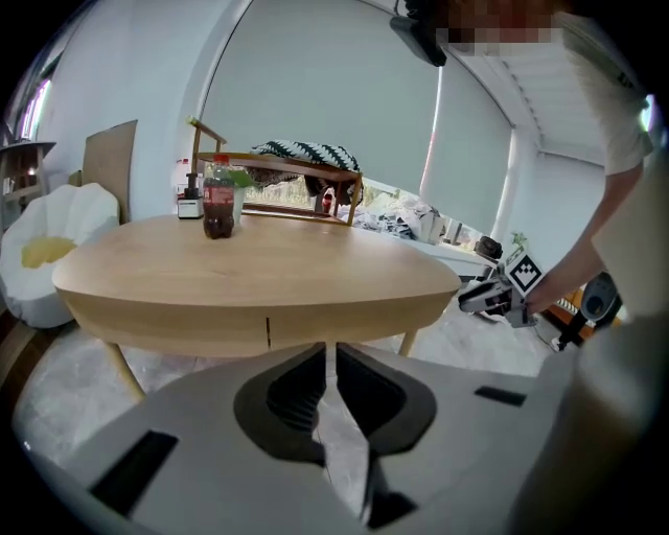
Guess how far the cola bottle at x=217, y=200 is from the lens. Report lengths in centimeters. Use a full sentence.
The distance between the lens and the cola bottle at x=217, y=200 is 23.5 cm.

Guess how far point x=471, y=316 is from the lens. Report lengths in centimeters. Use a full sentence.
The distance between the lens and point x=471, y=316 is 103.1 cm.

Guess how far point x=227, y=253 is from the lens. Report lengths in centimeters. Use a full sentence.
The distance between the lens and point x=227, y=253 is 22.7 cm.

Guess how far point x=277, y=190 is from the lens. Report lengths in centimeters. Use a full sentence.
The distance between the lens and point x=277, y=190 is 112.6 cm.

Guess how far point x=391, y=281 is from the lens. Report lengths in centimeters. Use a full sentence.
The distance between the lens and point x=391, y=281 is 24.9 cm.

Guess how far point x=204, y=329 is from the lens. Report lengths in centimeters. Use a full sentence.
The distance between the lens and point x=204, y=329 is 13.3 cm.

